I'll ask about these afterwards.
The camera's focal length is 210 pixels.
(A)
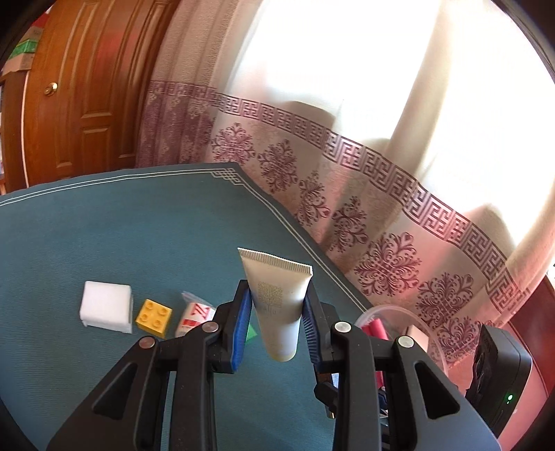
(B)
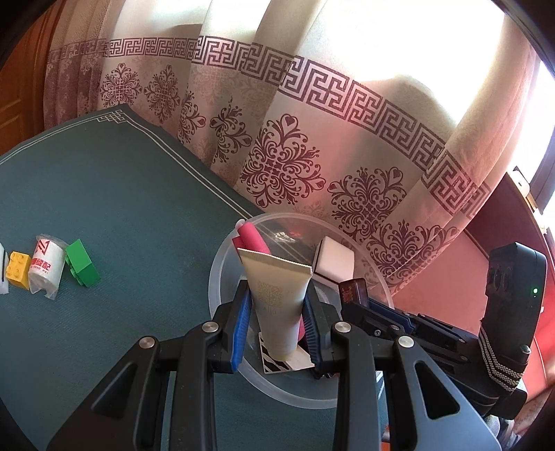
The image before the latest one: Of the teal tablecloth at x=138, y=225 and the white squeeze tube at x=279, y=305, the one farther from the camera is the teal tablecloth.
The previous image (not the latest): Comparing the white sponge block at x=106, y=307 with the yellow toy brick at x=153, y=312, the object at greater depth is the yellow toy brick.
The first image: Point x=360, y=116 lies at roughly 11.8 inches from the camera.
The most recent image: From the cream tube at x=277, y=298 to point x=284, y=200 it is 8.6 inches.
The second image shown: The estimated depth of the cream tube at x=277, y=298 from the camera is 4.1 inches.
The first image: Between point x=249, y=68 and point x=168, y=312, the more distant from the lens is point x=249, y=68.
